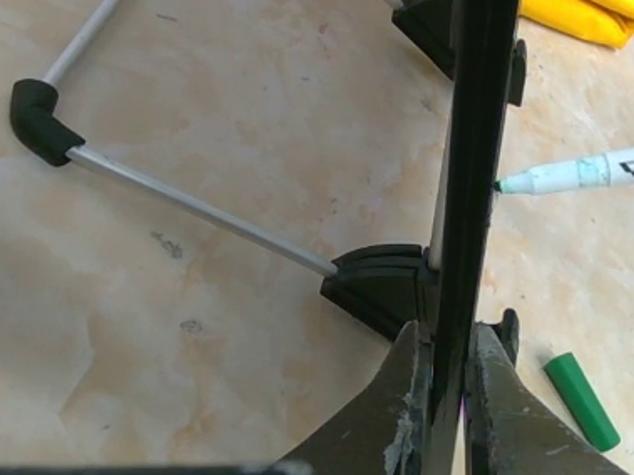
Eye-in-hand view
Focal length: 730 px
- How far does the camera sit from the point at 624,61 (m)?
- 0.493 m
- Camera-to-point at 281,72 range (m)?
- 0.279 m
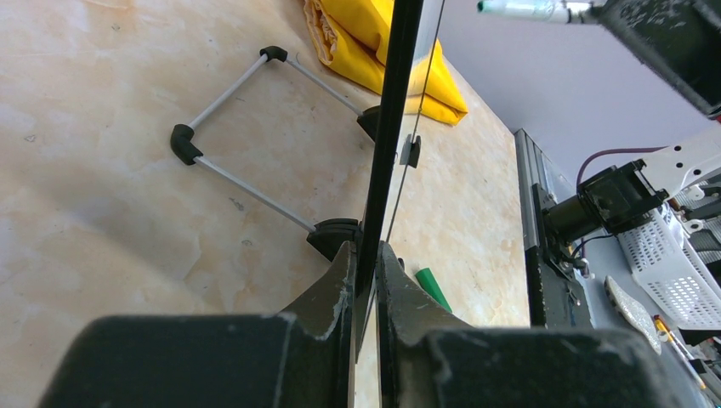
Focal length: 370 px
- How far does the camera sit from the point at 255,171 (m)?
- 0.245 m
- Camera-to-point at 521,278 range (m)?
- 0.438 m
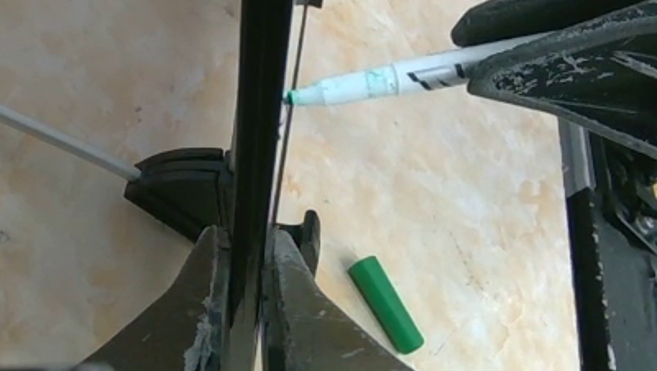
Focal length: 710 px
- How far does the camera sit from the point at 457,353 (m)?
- 0.326 m
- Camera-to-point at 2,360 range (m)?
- 0.177 m
